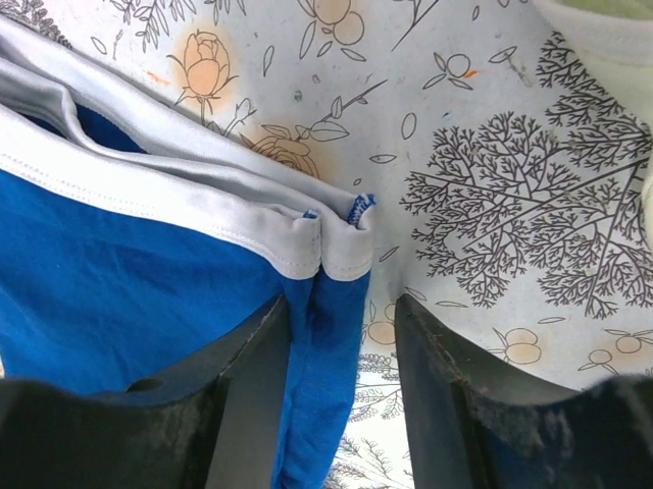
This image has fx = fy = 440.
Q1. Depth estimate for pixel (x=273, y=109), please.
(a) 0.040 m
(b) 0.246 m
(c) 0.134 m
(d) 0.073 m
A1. c

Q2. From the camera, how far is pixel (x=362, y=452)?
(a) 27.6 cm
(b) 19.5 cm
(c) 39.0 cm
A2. b

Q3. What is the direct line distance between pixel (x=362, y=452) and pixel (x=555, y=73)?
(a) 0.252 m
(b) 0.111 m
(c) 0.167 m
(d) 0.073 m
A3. c

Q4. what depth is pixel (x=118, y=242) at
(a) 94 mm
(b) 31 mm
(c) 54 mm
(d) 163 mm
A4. d

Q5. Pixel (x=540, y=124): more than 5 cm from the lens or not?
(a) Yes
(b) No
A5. a

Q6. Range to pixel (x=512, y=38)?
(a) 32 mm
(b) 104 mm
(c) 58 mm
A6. b

